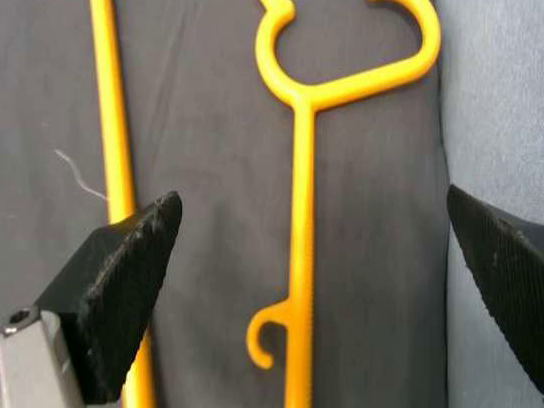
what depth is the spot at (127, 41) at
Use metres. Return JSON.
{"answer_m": 0.222}
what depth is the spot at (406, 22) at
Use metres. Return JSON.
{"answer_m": 0.218}
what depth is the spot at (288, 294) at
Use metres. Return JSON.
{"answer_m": 0.188}
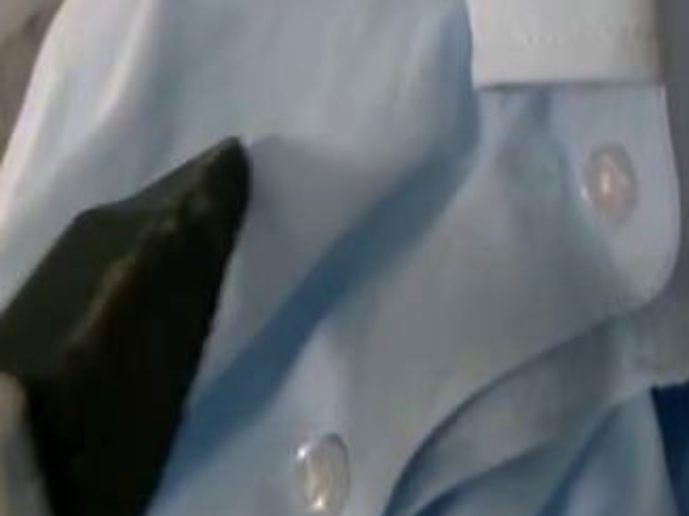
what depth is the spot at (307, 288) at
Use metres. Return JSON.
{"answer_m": 0.137}
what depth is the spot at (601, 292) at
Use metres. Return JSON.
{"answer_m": 0.117}
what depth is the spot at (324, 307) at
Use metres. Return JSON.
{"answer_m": 0.136}
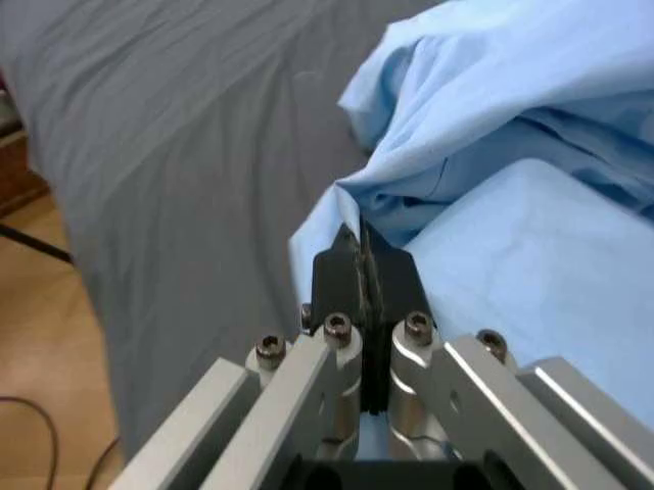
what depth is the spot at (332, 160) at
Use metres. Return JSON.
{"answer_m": 0.309}
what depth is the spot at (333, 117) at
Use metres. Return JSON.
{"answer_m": 0.336}
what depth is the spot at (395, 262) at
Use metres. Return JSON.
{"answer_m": 0.120}
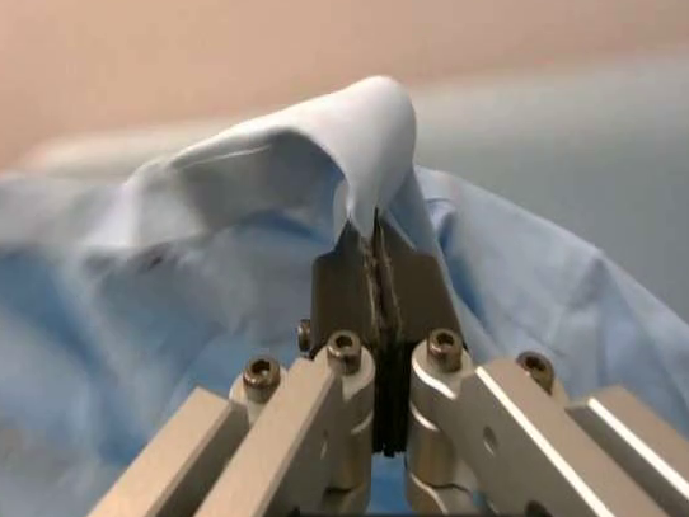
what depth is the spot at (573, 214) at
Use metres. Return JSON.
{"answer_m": 0.427}
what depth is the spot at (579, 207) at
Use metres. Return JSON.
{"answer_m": 0.426}
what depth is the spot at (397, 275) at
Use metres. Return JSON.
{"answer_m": 0.118}
